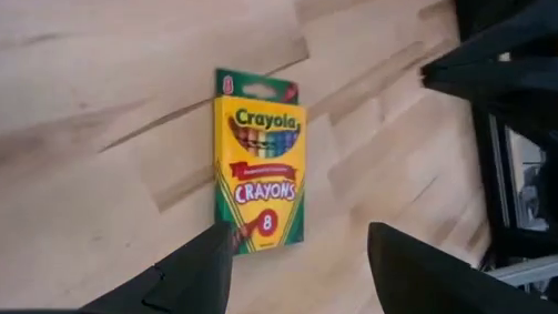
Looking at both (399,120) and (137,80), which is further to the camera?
(399,120)

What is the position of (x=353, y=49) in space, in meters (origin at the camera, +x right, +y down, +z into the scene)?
(0.063, -0.091, 0.313)

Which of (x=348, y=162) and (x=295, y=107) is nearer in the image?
(x=295, y=107)

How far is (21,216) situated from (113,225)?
4.0 centimetres

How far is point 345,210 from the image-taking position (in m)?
0.305

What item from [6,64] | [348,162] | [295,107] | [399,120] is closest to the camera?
[6,64]

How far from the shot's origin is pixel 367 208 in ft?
1.074

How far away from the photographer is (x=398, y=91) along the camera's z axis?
0.362 meters

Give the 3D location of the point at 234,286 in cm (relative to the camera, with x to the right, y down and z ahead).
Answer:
(-2.9, 8.4, 22.7)

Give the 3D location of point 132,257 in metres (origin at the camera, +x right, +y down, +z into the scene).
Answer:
(-0.077, 0.053, 0.184)

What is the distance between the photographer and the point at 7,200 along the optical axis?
0.485ft

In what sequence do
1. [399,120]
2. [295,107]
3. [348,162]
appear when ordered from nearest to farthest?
[295,107]
[348,162]
[399,120]

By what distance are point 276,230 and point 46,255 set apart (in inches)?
5.18

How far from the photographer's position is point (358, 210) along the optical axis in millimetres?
318

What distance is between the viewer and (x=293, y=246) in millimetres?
263

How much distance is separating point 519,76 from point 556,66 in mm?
15

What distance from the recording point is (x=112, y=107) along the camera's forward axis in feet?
0.584

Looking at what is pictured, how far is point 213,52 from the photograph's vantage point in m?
0.218

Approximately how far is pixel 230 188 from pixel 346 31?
17.6 cm

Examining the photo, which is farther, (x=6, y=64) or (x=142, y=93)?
(x=142, y=93)

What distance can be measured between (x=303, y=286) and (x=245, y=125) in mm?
134

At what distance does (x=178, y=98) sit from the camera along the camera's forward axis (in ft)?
0.663

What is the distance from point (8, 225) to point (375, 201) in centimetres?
27.9
